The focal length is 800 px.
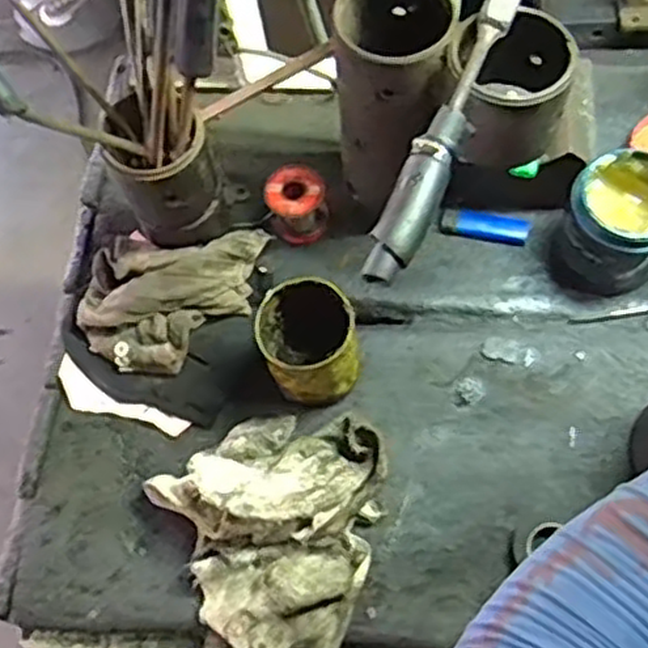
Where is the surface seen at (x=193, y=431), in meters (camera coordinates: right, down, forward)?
(-0.114, 0.094, 0.707)

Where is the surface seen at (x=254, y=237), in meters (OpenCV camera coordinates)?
(-0.064, -0.079, 0.733)

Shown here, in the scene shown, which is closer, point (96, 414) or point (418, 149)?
point (418, 149)

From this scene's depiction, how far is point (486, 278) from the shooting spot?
2.408 ft

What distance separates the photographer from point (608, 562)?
34.4 cm

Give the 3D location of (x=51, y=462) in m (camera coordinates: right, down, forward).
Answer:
(-0.235, 0.119, 0.700)

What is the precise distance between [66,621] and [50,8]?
192.5 cm

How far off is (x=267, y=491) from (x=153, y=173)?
0.26 m

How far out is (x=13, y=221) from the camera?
172.9 cm

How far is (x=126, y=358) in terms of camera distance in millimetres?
709

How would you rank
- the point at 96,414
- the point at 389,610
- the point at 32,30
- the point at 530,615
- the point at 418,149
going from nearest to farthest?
the point at 530,615, the point at 418,149, the point at 389,610, the point at 96,414, the point at 32,30

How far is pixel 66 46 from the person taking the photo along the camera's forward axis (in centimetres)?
217.2

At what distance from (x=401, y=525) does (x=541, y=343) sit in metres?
0.20

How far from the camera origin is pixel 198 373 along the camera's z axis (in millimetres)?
727

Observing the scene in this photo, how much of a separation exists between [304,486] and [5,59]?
183.5 cm

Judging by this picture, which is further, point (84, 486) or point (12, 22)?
point (12, 22)

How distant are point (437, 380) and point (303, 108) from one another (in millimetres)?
323

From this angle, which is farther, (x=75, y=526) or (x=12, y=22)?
(x=12, y=22)

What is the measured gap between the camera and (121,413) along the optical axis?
0.71 metres

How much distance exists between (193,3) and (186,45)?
0.03 metres

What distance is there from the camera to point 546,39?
1.909 ft

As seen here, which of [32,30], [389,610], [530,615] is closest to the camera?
[530,615]

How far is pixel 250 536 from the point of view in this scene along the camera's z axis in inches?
24.98
